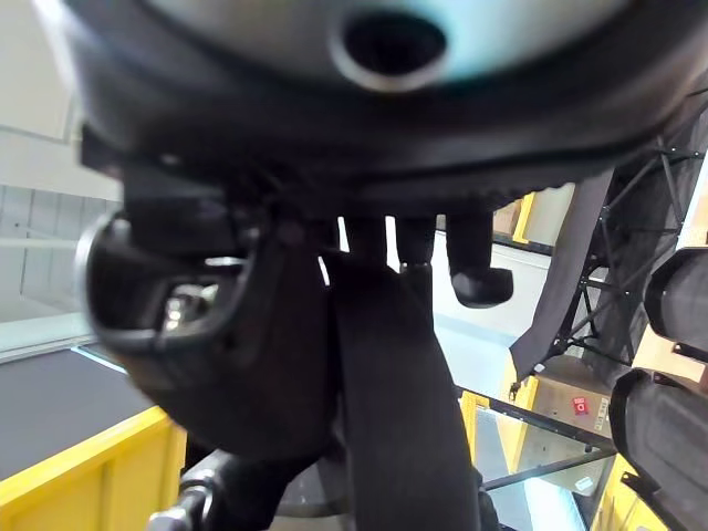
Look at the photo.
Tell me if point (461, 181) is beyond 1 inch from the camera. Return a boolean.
true
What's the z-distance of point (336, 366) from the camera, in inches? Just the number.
2.6
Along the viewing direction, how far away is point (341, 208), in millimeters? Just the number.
63
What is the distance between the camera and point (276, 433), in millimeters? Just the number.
64
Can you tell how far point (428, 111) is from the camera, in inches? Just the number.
2.0
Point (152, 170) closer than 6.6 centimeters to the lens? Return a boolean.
true
